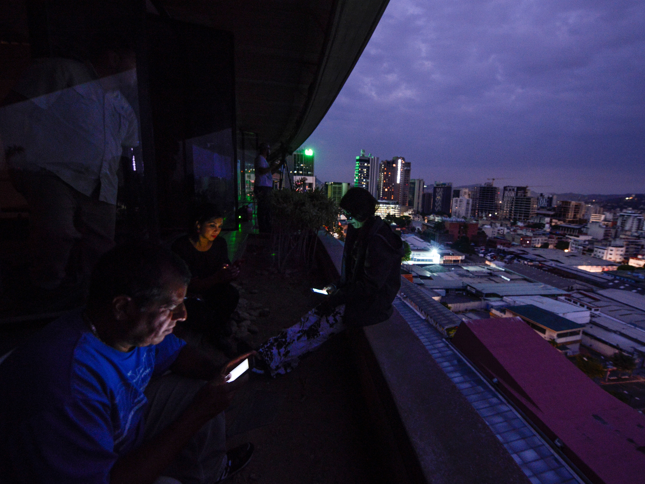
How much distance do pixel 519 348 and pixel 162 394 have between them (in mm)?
7632

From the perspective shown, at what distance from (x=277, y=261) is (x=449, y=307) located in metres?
21.0

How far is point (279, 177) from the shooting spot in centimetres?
1640

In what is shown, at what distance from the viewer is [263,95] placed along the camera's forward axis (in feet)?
18.0

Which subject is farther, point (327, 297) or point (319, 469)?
point (327, 297)

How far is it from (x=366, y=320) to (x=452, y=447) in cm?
106

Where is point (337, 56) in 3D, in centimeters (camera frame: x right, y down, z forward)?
(14, -177, 271)

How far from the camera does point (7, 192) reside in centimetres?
290

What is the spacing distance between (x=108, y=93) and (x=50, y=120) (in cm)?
44

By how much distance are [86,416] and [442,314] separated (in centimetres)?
1469

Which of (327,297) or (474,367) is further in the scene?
(474,367)

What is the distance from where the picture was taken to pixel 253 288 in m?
4.00

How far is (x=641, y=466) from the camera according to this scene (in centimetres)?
445

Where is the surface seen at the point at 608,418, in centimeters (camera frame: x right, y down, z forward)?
(531, 327, 522)

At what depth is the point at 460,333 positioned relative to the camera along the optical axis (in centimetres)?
743

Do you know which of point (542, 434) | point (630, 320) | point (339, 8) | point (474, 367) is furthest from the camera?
point (630, 320)

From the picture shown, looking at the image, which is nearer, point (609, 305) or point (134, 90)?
point (134, 90)

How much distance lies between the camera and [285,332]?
2.26 m

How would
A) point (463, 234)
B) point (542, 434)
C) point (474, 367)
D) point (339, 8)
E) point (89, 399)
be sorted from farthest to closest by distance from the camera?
point (463, 234) → point (474, 367) → point (542, 434) → point (339, 8) → point (89, 399)

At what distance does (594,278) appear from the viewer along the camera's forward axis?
3394 centimetres

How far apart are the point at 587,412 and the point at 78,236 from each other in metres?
8.11

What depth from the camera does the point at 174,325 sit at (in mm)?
985

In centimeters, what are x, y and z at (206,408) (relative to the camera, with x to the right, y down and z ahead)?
(-44, 63, 108)
